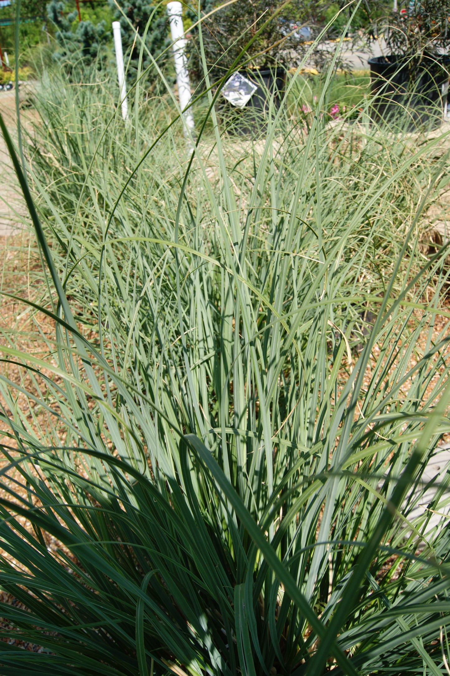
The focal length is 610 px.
width across the white stake located at (120, 68):
0.04 metres
